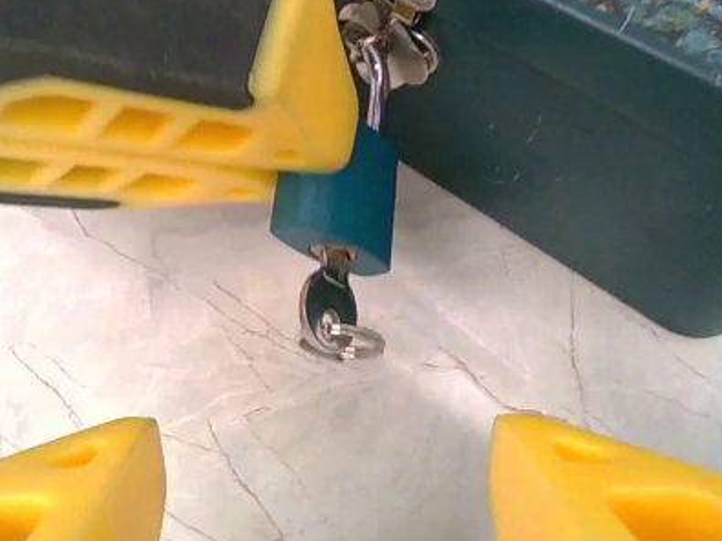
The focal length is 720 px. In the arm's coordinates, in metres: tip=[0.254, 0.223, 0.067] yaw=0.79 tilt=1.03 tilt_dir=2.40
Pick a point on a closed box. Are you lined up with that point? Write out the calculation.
Closed box: pixel (615, 172)
Where the gripper would land if it went straight down: (340, 518)
Gap right in the image ≈ 0.052 m
Gap up in the image ≈ 0.051 m
Image right, in the arm's axes = (cos(yaw), sin(yaw)) = (cos(0.79), sin(0.79)) = (0.704, 0.710)
Image up, in the arm's axes = (-sin(yaw), cos(yaw)) = (-0.710, 0.704)
Move = gap right * image right + gap up * image up = 0.052 * (0.704, 0.710) + 0.051 * (-0.710, 0.704) = (0.000, 0.073) m
New position = tip + move = (0.254, 0.223) + (0.000, 0.073) = (0.254, 0.296) m
Distance to move = sqrt(0.000^2 + 0.073^2) = 0.073 m
Lined up (within 0.02 m)? 0.073 >= 0.02, so no
